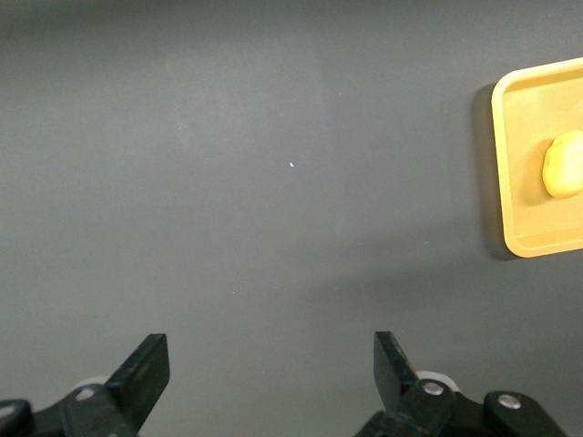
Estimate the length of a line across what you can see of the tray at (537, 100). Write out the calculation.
True size ≈ 26.4 cm
Edges: (537, 66), (537, 255)
Size in pixels = 255 - 66 = 189 px
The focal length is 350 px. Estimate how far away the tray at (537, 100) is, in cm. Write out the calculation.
Distance from the camera = focal length × true size / size in pixels = 350 × 26.4 / 189 = 48.9 cm
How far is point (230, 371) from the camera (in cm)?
58.3
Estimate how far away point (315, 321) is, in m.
0.566
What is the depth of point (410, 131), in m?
0.517
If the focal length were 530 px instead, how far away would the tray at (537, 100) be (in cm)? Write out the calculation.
Distance from the camera = focal length × true size / size in pixels = 530 × 26.4 / 189 = 74.0 cm
